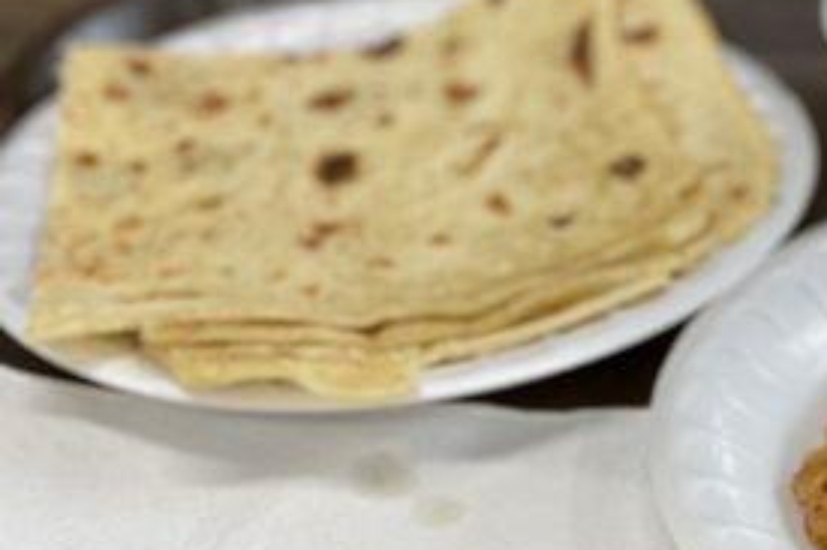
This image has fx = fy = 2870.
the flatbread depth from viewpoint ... 77 centimeters
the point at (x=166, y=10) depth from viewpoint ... 88 centimeters
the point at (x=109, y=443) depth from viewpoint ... 70 centimeters
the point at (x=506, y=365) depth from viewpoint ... 70 centimeters
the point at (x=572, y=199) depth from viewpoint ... 76 centimeters
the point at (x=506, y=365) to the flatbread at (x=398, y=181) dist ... 9 centimeters
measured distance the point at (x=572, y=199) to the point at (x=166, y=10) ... 19 centimeters
